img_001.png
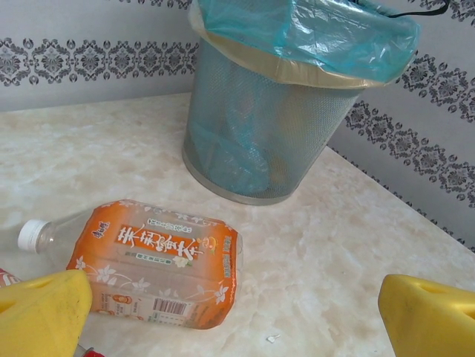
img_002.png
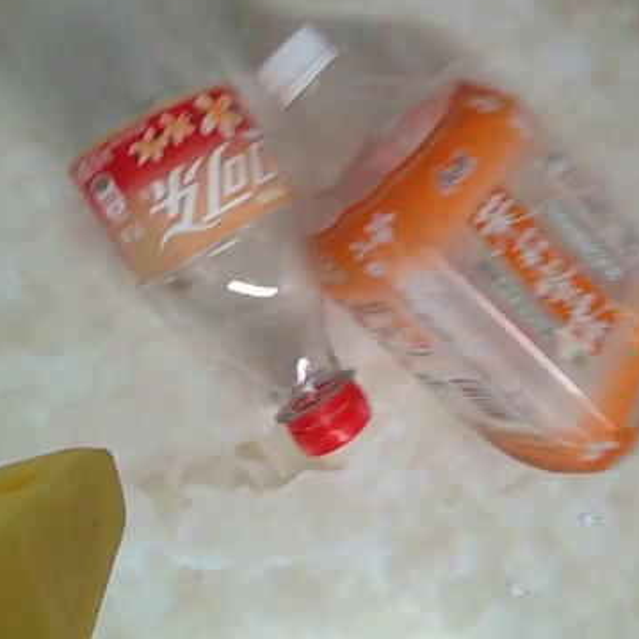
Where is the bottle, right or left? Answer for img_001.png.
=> left
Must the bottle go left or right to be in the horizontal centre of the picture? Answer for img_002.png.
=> right
